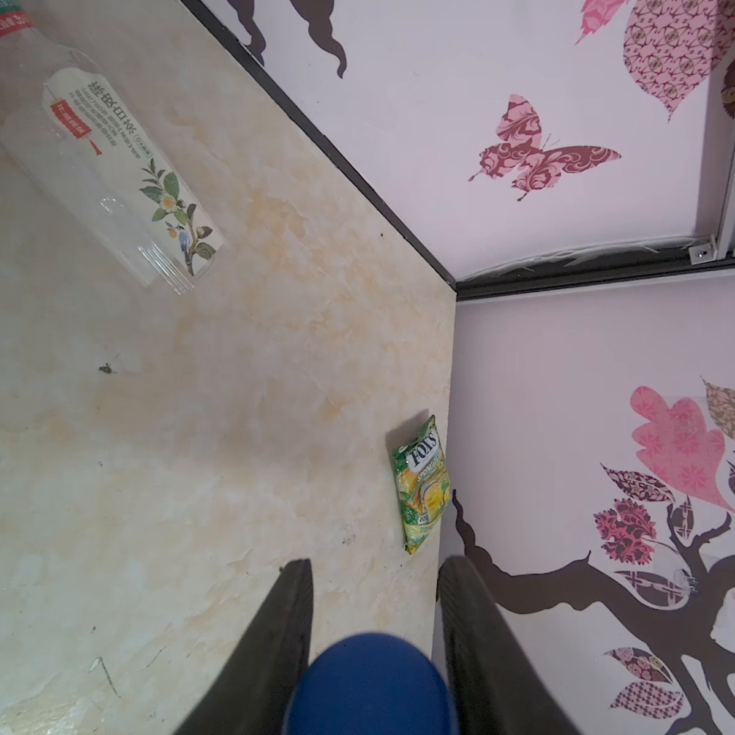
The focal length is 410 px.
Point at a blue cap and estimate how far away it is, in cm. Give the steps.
Pixel: (372, 688)
Endpoints: (299, 683), (445, 683)
Span in the image = 445 − 299 = 146 px
True span ≈ 2.7 cm
Distance = focal length × true span / span in the image = 410 × 2.7 / 146 = 7.6 cm
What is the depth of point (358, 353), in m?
0.53
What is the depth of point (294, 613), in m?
0.08
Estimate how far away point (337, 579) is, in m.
0.47
